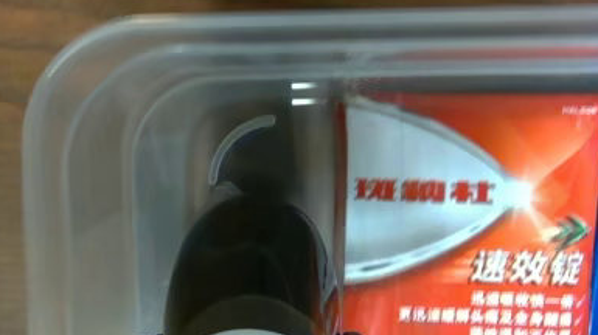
Operator: closer to camera: the spot at x=131, y=202 or the spot at x=373, y=219?
Robot: The spot at x=373, y=219.
Operator: The spot at x=50, y=120 — depth (centimetres)?
Robot: 16.5 cm.
Operator: Where along the depth axis is the spot at x=469, y=306, counting from the camera (centimetres)?
Robot: 14.1 cm.
Operator: What's the range from the camera to the spot at x=184, y=28 (centimetres)?
Robot: 16.4 cm.
Operator: How much distance separates the camera from the spot at x=6, y=75 (centimetres)?
Robot: 16.4 cm.
Operator: How far off is the spot at x=387, y=183 from whoever took this picture (centimetres)?
Robot: 13.9 cm.
